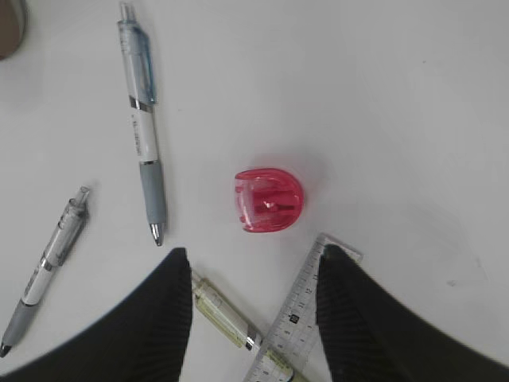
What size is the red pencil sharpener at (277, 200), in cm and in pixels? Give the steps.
Real size: about 3.9 cm
Edges: (236, 200), (303, 200)
Size in the image = 303 - 236 = 67 px
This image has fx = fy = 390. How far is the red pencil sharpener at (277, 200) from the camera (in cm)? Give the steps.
Distance = focal length * real size / size in the image = 390 * 3.9 / 67 = 22.7 cm
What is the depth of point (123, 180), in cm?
25.6
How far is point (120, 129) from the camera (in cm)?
25.0
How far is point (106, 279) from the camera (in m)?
0.272
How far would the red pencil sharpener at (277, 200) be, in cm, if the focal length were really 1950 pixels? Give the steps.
Distance = focal length * real size / size in the image = 1950 * 3.9 / 67 = 113.5 cm
